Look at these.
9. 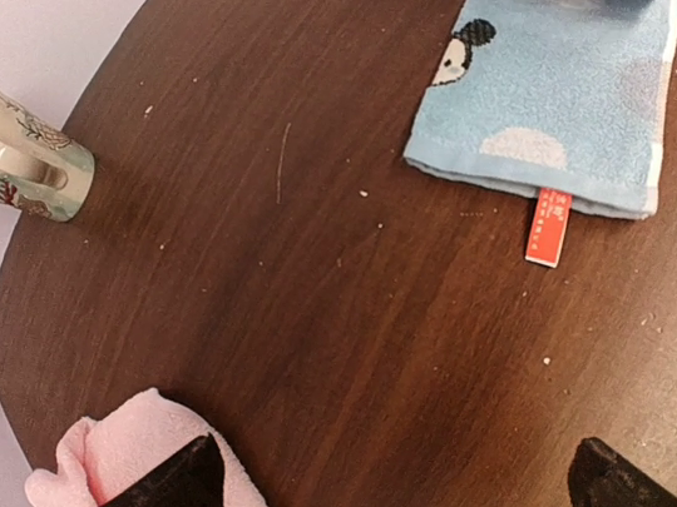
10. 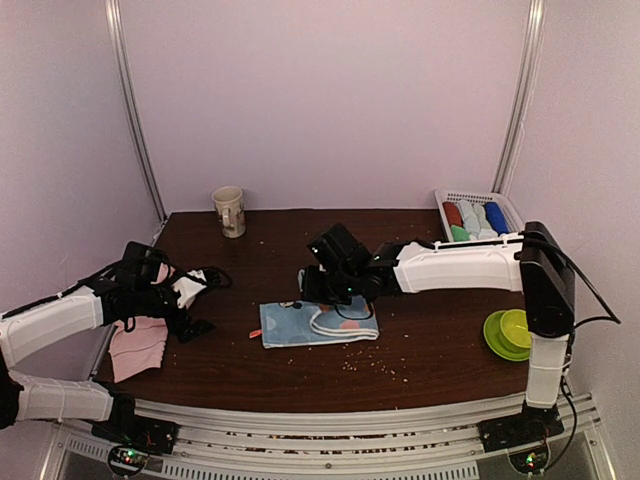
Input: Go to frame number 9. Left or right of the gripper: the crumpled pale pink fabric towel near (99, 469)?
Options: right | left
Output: left
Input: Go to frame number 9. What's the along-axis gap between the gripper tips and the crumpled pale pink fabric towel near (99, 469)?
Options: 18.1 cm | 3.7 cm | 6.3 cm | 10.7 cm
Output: 6.3 cm
